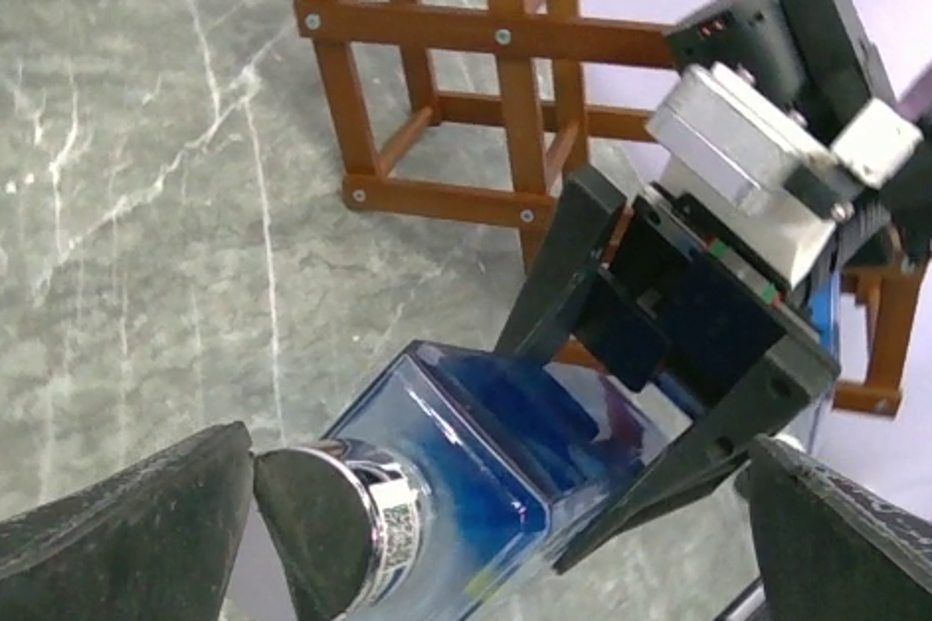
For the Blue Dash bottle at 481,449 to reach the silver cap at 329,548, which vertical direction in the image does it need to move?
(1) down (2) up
1
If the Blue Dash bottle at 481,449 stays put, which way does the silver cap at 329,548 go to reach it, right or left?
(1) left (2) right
2
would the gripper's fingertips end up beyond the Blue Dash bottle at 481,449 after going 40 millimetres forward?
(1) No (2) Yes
2
